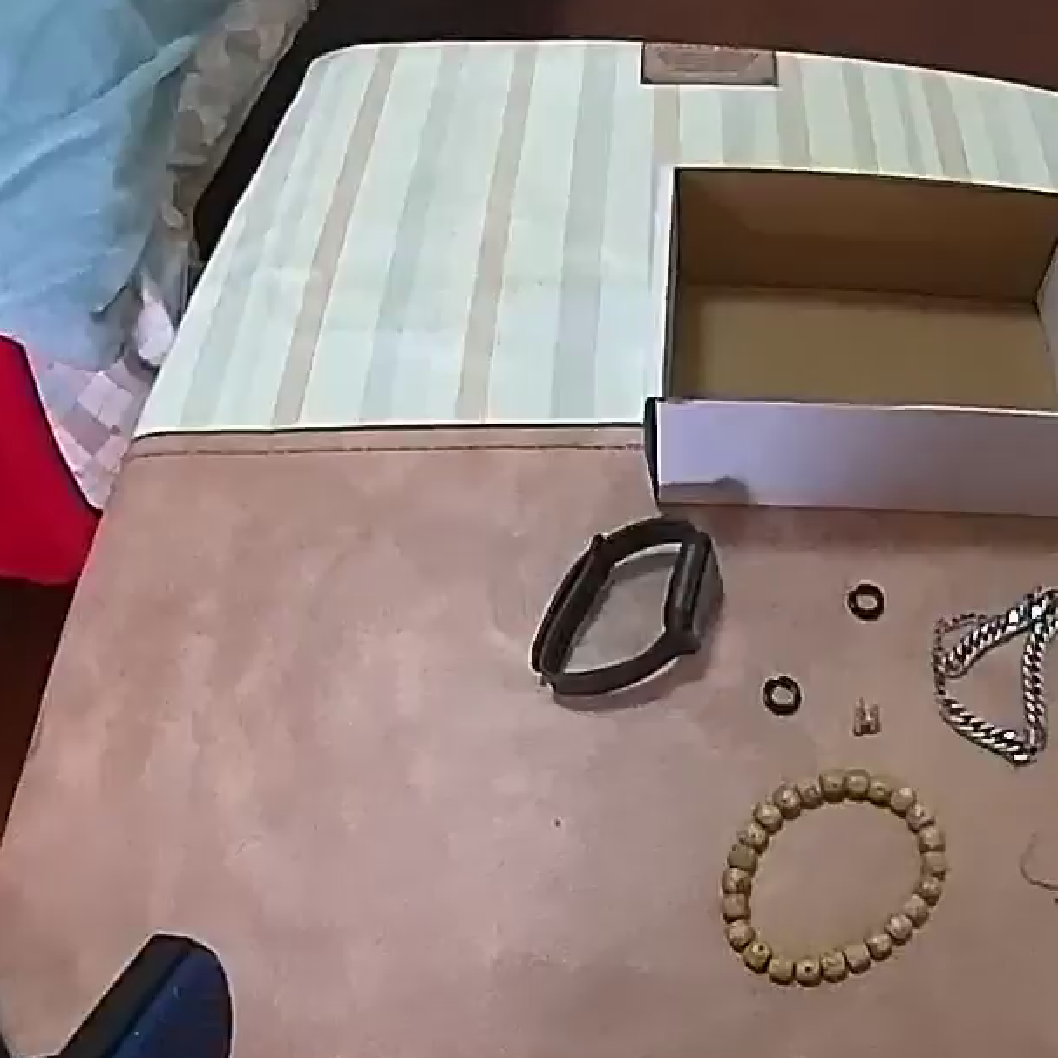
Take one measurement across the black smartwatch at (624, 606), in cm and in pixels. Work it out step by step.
Real span ≈ 7.0 cm
Endpoints: (535, 638), (717, 574)
Span in the image = sqrt((717 - 535)^2 + (638 - 574)^2) = 193 px
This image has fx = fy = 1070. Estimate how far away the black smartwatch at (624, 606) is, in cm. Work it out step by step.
Distance = focal length * real span / span in the image = 1070 * 7.0 / 193 = 38.8 cm
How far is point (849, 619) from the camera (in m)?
0.398
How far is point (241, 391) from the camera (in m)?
0.445
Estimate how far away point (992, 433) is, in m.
0.362
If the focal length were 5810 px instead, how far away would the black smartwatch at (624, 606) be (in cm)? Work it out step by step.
Distance = focal length * real span / span in the image = 5810 * 7.0 / 193 = 210.7 cm
